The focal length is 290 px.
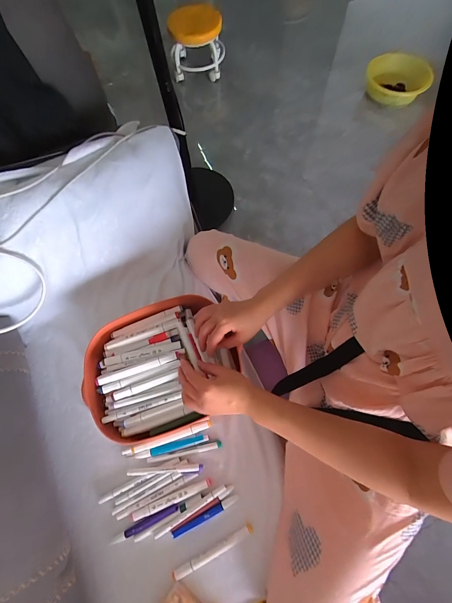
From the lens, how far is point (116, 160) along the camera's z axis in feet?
1.742

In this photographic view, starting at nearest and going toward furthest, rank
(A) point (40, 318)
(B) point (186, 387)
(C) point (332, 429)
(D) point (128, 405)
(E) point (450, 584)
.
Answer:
1. (C) point (332, 429)
2. (B) point (186, 387)
3. (D) point (128, 405)
4. (A) point (40, 318)
5. (E) point (450, 584)

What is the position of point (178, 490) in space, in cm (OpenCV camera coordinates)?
(-8.5, 34.0, 51.5)

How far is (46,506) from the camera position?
462 mm

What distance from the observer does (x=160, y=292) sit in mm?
667

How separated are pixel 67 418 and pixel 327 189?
1.199 metres

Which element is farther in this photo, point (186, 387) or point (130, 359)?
point (130, 359)

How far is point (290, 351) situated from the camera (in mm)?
556

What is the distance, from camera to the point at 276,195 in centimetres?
121.1

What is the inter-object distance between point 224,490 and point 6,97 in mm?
782

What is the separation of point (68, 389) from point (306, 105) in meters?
1.615

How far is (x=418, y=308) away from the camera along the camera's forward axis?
32.3 cm

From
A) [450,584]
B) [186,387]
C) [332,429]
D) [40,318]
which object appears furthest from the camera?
[450,584]

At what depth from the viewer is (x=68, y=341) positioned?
629mm

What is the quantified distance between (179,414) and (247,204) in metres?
0.935

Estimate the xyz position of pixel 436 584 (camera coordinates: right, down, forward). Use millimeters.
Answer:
(527, 708, 716)

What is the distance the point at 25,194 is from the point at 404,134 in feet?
4.583

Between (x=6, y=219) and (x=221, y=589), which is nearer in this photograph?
(x=221, y=589)

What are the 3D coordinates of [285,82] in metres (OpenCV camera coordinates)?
(0.302, -1.105, 1.440)

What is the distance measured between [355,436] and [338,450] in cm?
3.5

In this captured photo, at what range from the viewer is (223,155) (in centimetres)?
128.1

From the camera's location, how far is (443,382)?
0.937ft

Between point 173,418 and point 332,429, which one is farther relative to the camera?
point 173,418
